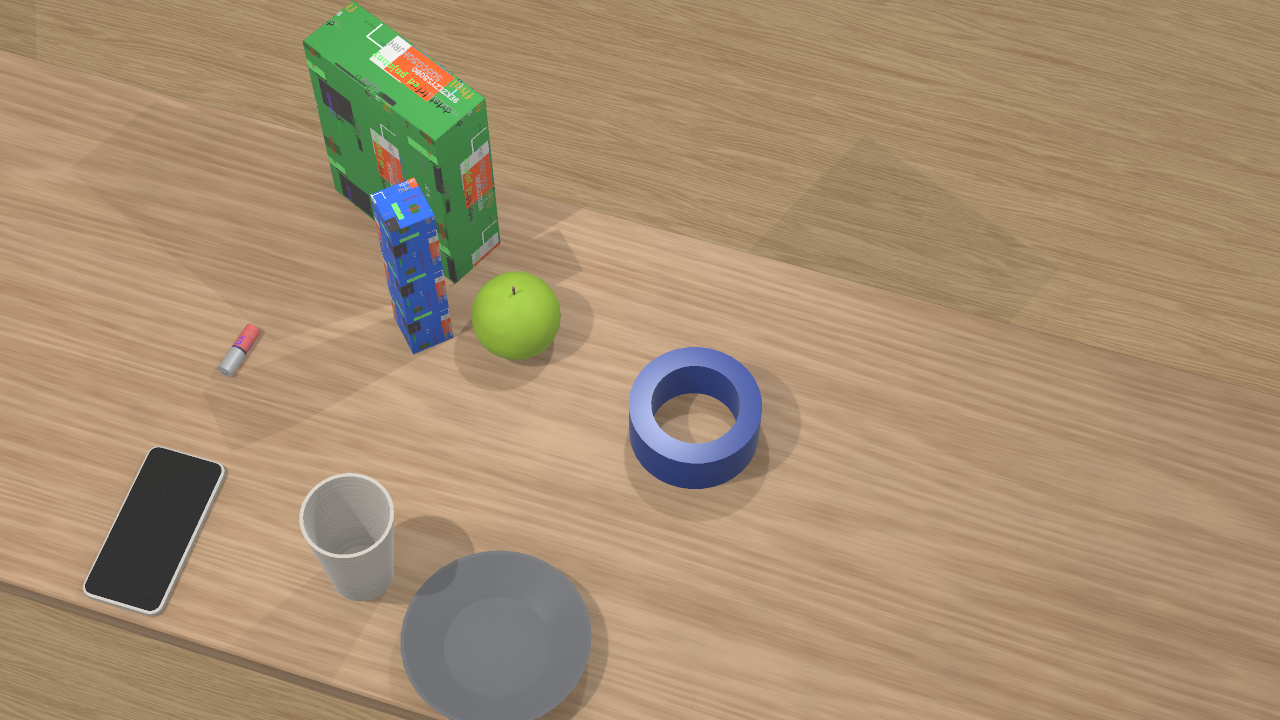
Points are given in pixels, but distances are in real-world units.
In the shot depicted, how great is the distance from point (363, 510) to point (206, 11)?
67.72 inches

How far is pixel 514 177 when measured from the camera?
3019 mm

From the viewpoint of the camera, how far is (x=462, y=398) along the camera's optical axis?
1785 millimetres

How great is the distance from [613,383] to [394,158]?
0.275m

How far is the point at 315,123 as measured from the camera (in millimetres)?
3069

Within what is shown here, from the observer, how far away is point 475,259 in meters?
1.847

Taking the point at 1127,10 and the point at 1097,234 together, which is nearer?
the point at 1097,234

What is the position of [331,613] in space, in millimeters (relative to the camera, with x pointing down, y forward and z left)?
(211, 1681, 257)

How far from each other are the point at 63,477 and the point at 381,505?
30.7 cm

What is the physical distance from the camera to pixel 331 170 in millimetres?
1870

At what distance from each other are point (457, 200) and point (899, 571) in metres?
0.494

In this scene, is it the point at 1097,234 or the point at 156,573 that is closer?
the point at 156,573

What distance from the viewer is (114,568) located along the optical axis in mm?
1693

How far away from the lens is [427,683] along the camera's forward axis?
1.632m

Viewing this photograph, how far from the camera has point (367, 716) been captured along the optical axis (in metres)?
2.591

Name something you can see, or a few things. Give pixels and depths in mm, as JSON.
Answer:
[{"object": "cup", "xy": [351, 528], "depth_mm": 1684}, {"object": "battery", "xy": [239, 350], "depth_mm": 1794}]

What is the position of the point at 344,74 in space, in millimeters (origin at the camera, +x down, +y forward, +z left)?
(-239, 1695, 248)

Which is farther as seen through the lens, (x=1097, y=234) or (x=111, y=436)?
(x=1097, y=234)
